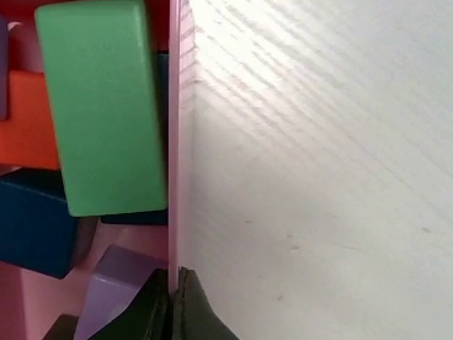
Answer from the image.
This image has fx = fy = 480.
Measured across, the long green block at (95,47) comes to 1.2 inches.
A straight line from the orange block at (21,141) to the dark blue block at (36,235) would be 1.2 inches long.
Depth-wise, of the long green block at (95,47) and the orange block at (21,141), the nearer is the long green block.
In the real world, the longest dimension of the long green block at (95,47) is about 2.3 inches.
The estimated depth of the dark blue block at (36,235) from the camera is 6.3 inches.
